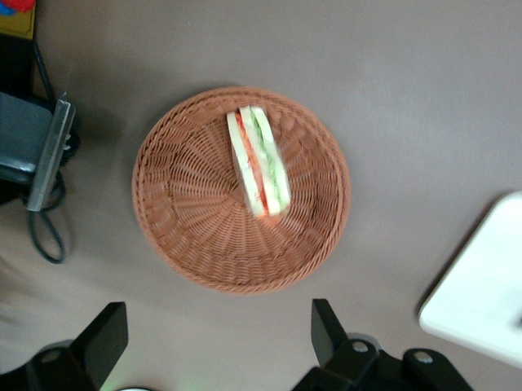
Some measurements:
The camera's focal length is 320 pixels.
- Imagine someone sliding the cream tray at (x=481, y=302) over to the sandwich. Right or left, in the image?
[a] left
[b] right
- a
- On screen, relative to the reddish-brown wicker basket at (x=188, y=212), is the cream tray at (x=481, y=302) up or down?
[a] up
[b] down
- b
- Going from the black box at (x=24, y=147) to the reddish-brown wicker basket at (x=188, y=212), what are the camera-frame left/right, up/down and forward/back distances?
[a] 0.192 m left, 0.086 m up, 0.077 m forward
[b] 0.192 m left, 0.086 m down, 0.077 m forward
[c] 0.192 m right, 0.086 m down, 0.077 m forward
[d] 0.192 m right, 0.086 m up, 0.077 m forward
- c
